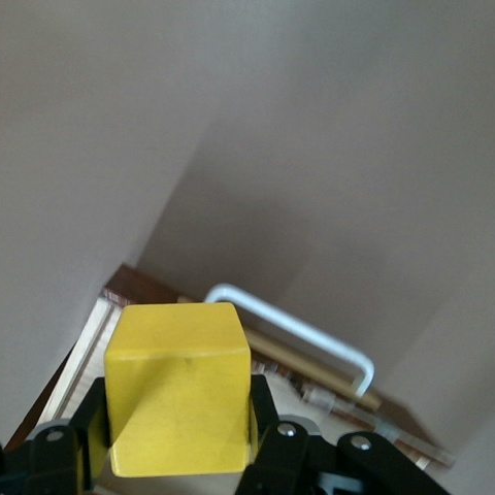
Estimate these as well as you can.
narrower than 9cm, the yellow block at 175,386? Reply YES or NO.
YES
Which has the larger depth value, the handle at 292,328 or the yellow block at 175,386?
handle
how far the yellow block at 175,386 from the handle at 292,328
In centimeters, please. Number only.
22.2
